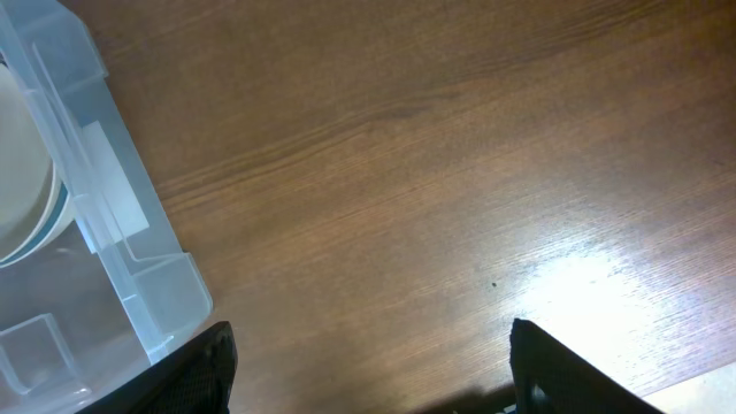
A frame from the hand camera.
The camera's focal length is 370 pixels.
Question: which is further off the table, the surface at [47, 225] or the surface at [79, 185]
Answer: the surface at [79, 185]

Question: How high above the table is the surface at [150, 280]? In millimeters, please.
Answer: 43 mm

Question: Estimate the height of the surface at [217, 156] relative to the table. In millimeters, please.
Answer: 0 mm

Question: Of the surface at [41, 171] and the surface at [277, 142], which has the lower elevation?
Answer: the surface at [277, 142]

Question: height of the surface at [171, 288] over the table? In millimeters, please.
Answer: 33 mm

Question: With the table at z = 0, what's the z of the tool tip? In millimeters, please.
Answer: 302 mm

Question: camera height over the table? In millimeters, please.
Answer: 396 mm

